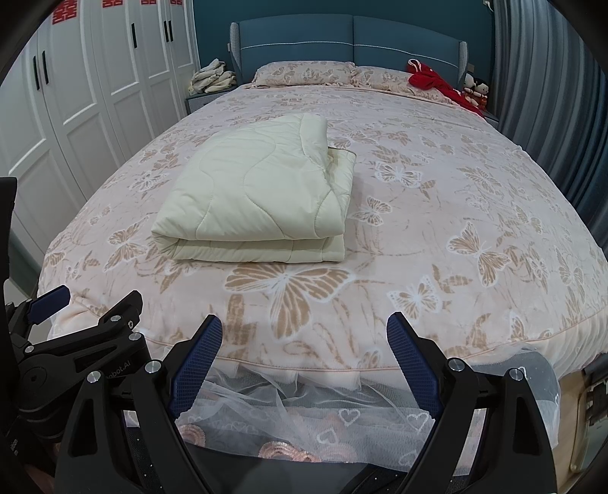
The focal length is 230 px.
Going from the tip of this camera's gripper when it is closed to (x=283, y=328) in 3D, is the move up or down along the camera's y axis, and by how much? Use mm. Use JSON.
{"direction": "down", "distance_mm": 45}

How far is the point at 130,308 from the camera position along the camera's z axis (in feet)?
0.39

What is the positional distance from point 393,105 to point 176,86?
1.72 meters

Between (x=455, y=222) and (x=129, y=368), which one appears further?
(x=455, y=222)

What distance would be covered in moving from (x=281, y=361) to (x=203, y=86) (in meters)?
2.16

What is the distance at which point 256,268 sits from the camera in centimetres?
30.3

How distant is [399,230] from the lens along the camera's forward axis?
34.6 cm

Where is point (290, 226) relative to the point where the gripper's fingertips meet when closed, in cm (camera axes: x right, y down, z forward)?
(-1.7, -6.6, 11.4)

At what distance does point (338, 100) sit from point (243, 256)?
985 mm

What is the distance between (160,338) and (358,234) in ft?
1.01

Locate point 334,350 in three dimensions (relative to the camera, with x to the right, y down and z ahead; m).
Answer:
(0.032, 0.103, 0.238)

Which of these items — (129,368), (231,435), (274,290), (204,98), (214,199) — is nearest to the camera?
(129,368)

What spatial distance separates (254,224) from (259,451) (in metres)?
0.24

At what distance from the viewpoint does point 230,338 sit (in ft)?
0.81

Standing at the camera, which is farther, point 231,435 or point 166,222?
point 166,222

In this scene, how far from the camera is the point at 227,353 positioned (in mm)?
236

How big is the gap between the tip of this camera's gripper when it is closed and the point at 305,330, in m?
0.13

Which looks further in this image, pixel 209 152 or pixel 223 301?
pixel 209 152

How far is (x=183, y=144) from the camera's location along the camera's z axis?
0.63 meters

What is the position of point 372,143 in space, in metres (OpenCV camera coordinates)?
(0.181, -0.302, 0.569)

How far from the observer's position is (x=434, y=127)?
73.7 centimetres

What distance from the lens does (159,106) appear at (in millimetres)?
1273

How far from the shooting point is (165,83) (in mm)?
1230

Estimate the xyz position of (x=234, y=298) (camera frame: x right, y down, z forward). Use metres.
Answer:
(-0.086, 0.052, 0.275)

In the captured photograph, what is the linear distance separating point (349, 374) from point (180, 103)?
7.343 feet

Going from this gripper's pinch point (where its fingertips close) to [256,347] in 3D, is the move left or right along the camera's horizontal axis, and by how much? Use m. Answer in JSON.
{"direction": "left", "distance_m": 0.055}

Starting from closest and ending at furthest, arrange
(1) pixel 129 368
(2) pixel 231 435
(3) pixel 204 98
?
(1) pixel 129 368 → (2) pixel 231 435 → (3) pixel 204 98
